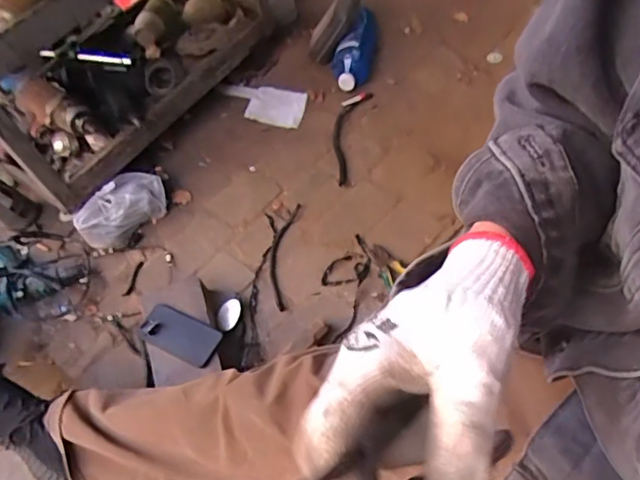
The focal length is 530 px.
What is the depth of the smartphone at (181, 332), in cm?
94.5
